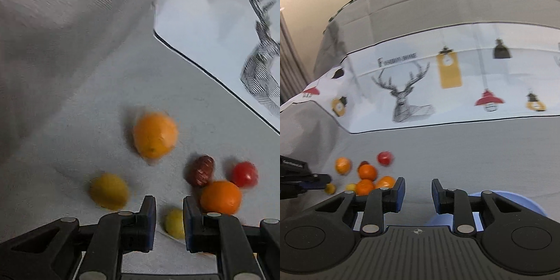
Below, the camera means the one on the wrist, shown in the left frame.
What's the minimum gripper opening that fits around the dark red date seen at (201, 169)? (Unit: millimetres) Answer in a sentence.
To fit around the dark red date seen at (201, 169), the fingers should spread 23 millimetres.
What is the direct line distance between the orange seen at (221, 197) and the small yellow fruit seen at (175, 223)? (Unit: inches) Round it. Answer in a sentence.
The distance separating the orange seen at (221, 197) and the small yellow fruit seen at (175, 223) is roughly 2 inches.
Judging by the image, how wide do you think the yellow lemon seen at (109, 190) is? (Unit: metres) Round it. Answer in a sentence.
The yellow lemon seen at (109, 190) has a width of 0.03 metres.
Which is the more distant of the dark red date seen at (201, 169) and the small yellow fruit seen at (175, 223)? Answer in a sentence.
Looking at the dark red date seen at (201, 169) and the small yellow fruit seen at (175, 223), the one further back is the dark red date.
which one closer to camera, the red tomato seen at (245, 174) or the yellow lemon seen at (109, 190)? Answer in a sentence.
Of the red tomato seen at (245, 174) and the yellow lemon seen at (109, 190), nearest the camera position is the yellow lemon.
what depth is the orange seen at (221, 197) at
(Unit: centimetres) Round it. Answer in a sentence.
Measured from the camera, the orange seen at (221, 197) is 23 centimetres away.
